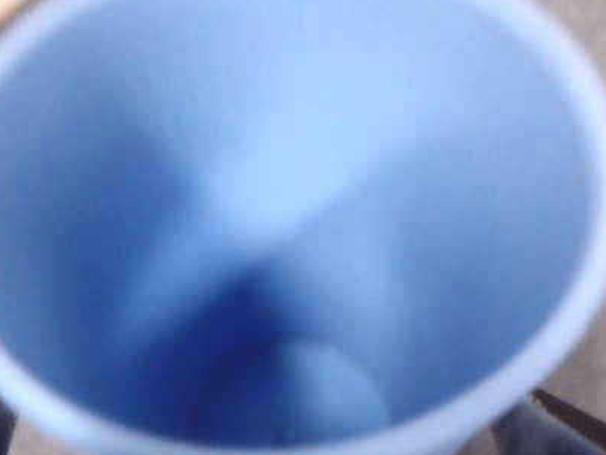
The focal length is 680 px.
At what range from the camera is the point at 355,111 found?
0.118 metres

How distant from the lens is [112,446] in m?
0.060

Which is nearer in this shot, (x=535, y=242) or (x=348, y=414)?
(x=535, y=242)

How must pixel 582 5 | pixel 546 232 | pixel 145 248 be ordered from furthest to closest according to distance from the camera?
pixel 582 5 → pixel 145 248 → pixel 546 232

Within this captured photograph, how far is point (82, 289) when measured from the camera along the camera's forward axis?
0.110 metres

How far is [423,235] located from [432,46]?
0.115 ft

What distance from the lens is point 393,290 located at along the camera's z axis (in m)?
0.141

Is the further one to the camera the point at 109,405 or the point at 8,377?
the point at 109,405

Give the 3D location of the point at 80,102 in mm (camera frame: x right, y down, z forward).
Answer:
(-34, -19, 103)

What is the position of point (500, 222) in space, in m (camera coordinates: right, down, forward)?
(0.027, -0.001, 0.097)

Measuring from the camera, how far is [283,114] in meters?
0.123

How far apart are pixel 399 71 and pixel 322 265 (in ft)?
0.179

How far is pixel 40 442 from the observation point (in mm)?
167

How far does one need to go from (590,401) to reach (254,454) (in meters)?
0.141

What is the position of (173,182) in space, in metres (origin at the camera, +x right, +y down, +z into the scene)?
(-0.024, -0.009, 0.127)

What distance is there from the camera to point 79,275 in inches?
4.28

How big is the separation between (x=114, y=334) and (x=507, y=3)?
8.4 cm

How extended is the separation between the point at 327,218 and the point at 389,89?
0.117 ft

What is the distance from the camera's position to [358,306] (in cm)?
15.5

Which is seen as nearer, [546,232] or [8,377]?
[8,377]

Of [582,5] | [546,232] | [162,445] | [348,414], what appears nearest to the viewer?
[162,445]

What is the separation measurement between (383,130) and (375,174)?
0.010 m

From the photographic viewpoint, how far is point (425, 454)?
6.3 centimetres
